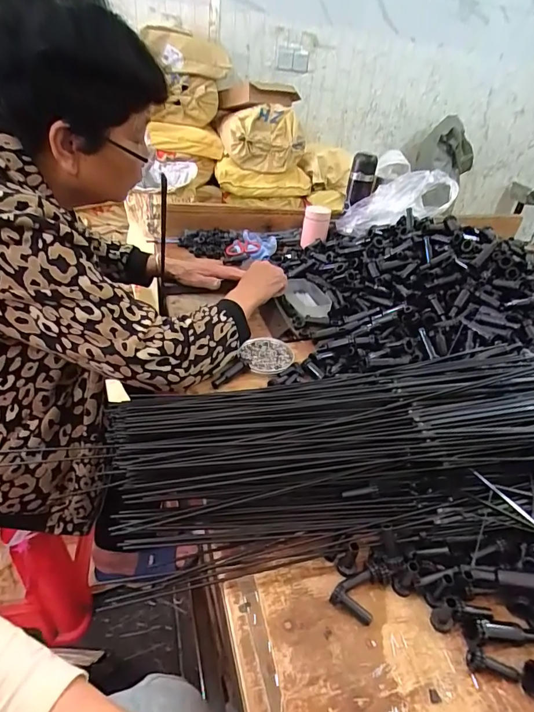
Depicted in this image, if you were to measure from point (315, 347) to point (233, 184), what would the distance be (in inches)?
59.84

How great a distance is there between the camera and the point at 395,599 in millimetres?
392

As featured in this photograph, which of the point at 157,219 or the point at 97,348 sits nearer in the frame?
the point at 97,348

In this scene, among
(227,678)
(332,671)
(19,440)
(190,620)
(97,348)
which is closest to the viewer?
(332,671)

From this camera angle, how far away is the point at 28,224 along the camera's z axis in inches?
18.79

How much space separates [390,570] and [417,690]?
0.090m

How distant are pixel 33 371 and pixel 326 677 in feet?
1.741

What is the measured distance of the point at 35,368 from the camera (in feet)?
2.018

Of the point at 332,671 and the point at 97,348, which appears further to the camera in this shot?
the point at 97,348

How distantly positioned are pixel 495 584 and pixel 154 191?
1.770 m

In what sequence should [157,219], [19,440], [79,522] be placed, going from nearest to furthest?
[19,440] < [79,522] < [157,219]

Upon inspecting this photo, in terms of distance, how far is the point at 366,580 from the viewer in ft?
1.302

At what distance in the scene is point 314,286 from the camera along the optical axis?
2.839 feet

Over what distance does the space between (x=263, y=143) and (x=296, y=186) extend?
0.829 ft

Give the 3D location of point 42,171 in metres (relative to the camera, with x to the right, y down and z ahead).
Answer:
(-0.295, -0.243, 0.558)

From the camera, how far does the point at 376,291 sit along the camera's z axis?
2.590 feet

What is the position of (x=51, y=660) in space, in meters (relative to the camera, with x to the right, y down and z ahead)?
(-0.161, 0.228, 0.318)

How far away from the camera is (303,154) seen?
2004 millimetres

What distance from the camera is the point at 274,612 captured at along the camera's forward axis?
37.3 cm

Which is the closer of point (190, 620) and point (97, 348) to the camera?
point (97, 348)

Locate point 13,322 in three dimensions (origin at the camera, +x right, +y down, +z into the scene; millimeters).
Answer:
(-310, -41, 519)

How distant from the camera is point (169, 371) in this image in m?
0.565

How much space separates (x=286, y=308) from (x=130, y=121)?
0.397 m
